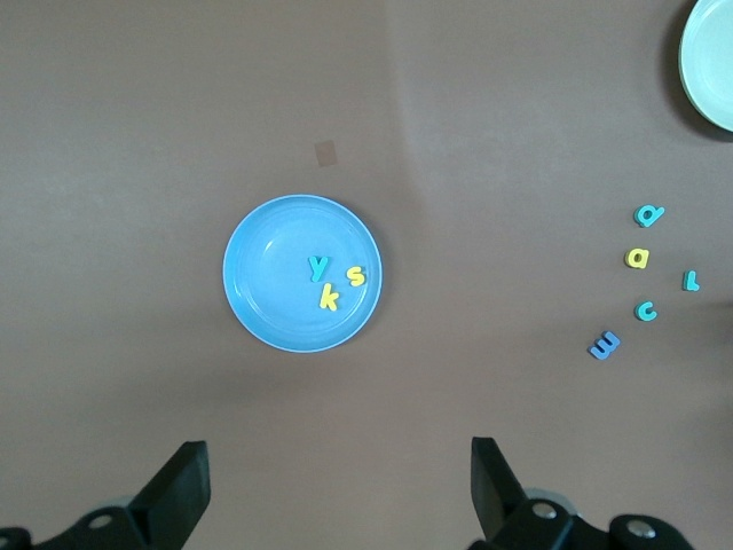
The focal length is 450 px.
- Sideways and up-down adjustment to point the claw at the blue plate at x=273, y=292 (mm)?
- 115 millimeters left, then 10 millimeters up
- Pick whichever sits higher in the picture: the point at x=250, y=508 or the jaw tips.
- the jaw tips
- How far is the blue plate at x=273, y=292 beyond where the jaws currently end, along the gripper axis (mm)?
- approx. 410 millimeters
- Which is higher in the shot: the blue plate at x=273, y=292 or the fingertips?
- the blue plate at x=273, y=292
